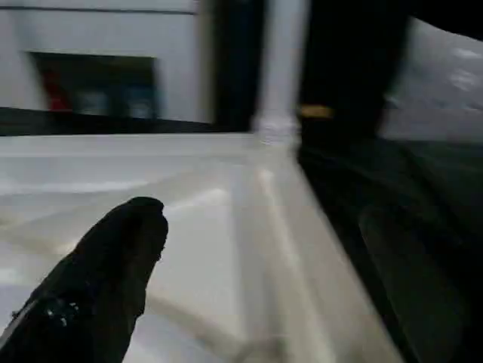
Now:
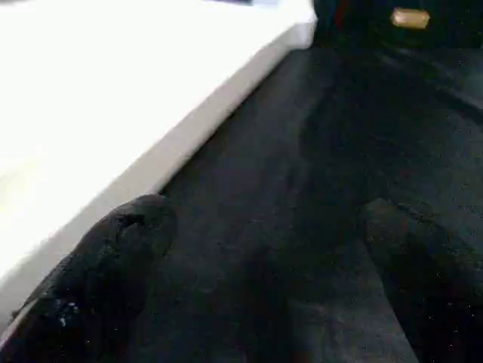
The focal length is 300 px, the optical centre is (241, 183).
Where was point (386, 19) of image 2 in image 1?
[294, 113]
